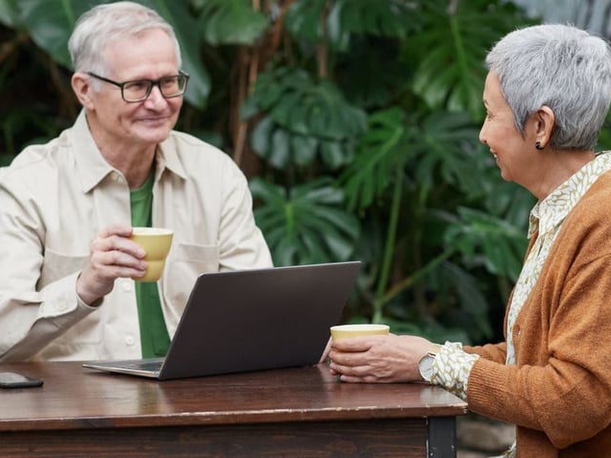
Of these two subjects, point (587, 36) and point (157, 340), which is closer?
point (587, 36)

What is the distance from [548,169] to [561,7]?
5.68 m

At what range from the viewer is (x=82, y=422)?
2939 mm

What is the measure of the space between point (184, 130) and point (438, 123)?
3.62 ft

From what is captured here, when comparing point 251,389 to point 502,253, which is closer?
point 251,389

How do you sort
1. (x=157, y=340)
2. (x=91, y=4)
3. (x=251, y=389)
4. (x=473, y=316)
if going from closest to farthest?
(x=251, y=389) → (x=157, y=340) → (x=91, y=4) → (x=473, y=316)

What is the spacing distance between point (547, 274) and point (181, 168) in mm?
1562

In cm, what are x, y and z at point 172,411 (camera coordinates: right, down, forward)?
(-18, 25, 302)

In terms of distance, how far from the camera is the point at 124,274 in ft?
11.9

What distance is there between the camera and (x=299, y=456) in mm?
3107

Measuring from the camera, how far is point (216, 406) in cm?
308

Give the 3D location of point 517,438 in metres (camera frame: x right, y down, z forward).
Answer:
(0.32, 0.32, 3.36)

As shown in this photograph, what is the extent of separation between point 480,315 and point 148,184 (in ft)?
10.7

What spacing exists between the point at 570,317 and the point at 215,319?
1.85 ft

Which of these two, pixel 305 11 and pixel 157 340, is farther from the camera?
pixel 305 11

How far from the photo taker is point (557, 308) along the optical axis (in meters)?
3.21

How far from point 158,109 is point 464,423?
382 cm

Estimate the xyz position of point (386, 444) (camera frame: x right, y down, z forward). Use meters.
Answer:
(0.11, 0.30, 3.12)

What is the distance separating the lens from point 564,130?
11.1 ft

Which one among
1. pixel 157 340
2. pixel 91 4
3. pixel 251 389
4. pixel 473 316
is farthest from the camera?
pixel 473 316

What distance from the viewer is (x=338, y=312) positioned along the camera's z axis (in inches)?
147

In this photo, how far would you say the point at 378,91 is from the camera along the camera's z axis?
796cm

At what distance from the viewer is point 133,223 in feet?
15.4
